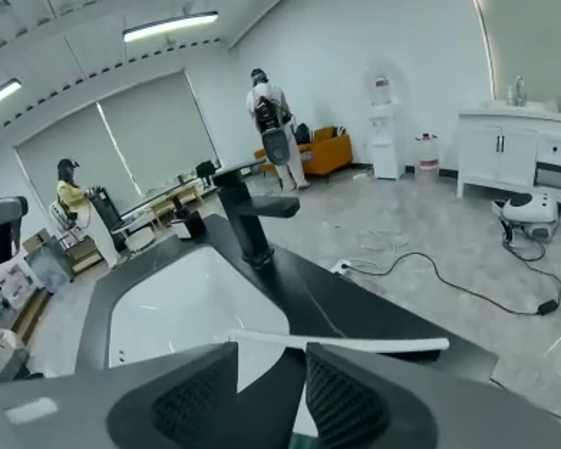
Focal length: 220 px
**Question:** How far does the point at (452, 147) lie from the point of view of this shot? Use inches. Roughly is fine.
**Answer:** 80 inches

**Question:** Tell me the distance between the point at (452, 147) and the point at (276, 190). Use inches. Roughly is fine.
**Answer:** 99 inches

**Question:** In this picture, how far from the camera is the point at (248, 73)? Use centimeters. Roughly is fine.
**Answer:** 404 centimeters

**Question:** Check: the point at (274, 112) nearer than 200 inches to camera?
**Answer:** Yes

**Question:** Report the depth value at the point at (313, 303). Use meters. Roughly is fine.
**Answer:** 0.30 meters

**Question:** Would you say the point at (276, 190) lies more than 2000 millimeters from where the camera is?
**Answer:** Yes

